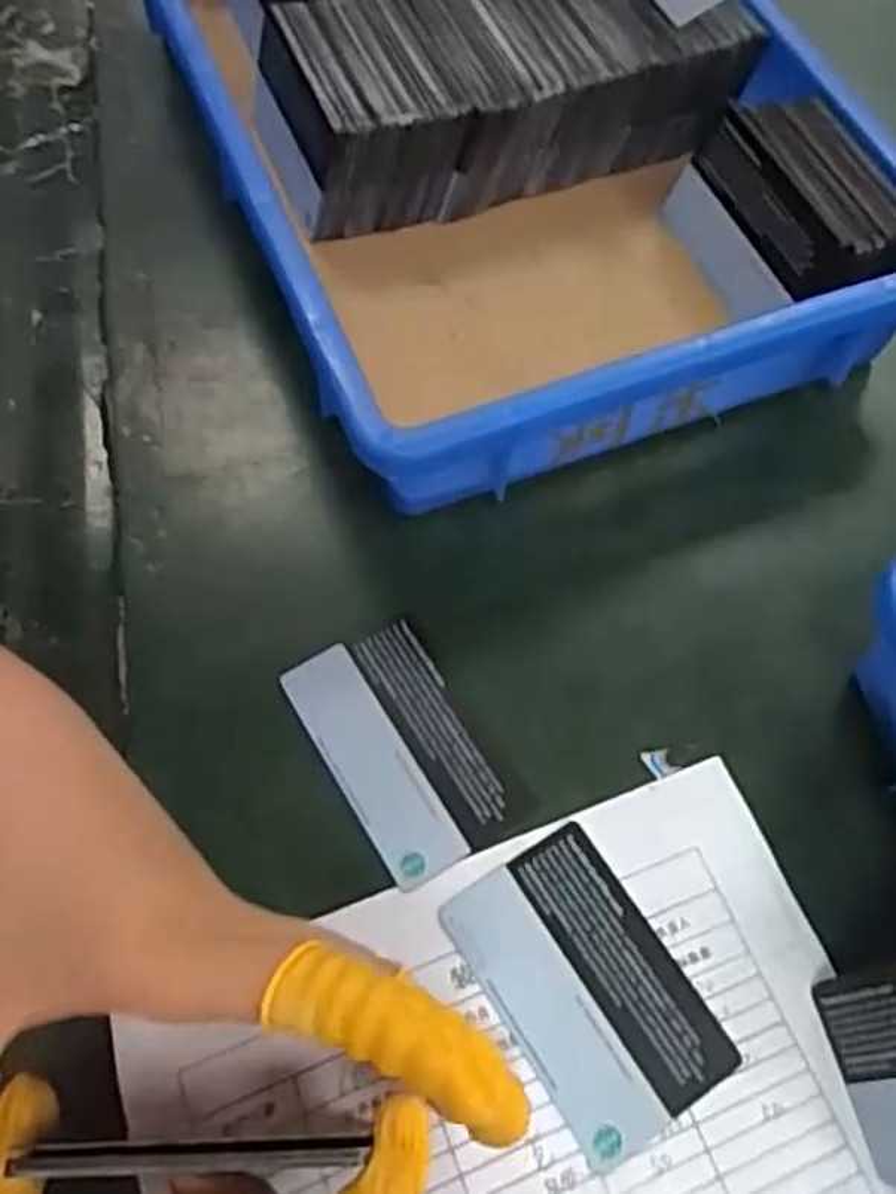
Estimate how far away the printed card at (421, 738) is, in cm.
32.0
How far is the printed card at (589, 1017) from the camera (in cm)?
28.9
